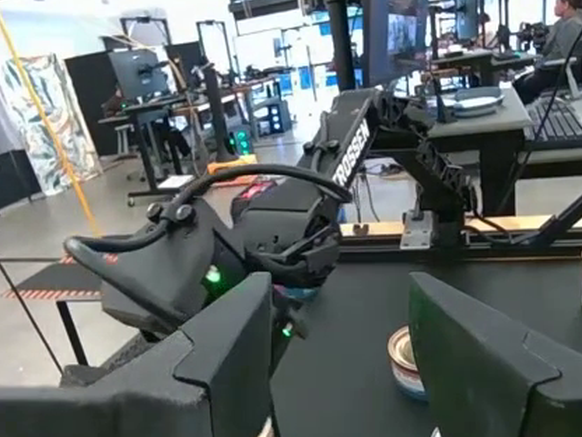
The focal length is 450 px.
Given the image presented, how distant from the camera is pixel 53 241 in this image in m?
4.034

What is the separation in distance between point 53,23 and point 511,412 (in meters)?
6.457

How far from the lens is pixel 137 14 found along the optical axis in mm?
5461

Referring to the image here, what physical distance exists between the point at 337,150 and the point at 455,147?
0.733 m

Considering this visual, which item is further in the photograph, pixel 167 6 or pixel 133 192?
pixel 167 6

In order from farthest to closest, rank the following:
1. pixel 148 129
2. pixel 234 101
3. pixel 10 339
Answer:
pixel 234 101, pixel 148 129, pixel 10 339

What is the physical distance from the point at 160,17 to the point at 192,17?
0.389 metres

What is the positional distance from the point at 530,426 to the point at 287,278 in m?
0.236

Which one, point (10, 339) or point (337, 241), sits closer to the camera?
point (337, 241)

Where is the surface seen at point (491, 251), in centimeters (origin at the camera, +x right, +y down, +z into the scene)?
(33.2, 5.4, 73.8)

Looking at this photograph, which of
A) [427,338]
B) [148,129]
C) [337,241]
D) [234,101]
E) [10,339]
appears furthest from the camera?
[234,101]

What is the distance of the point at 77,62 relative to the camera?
5.239 metres

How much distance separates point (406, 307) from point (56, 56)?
18.521 feet

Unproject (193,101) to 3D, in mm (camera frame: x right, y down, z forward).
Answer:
(-986, -1190, 4641)

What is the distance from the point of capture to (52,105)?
5101mm

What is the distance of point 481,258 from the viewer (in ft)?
2.444

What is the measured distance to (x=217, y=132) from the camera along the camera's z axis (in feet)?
15.052

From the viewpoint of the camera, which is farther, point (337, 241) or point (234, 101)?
point (234, 101)

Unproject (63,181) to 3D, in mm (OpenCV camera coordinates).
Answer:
(-2762, -451, 5552)

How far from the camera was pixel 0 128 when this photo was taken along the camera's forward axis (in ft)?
16.455

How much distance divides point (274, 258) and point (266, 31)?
215.21 inches

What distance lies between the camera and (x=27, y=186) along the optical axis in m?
5.221

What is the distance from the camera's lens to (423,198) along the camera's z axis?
0.756 m
